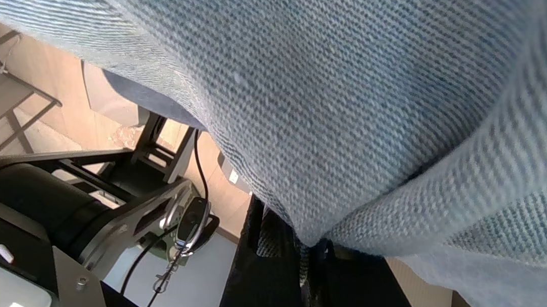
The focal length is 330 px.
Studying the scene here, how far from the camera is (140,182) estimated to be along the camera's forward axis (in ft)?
2.097

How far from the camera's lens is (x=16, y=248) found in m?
0.299

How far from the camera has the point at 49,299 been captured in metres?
0.283

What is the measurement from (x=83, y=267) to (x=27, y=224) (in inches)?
3.02

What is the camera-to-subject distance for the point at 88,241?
366mm

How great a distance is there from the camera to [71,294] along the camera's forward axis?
294 mm

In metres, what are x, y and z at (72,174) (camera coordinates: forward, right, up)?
(0.485, -0.303, -0.032)

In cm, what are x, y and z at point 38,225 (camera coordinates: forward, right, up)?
(33.7, -24.7, -7.6)

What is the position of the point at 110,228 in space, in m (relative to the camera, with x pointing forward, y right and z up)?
(0.397, -0.200, -0.092)

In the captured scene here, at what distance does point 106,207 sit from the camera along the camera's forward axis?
415 mm

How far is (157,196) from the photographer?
55.1 cm

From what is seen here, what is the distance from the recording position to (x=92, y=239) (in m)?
0.370

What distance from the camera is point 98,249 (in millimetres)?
384
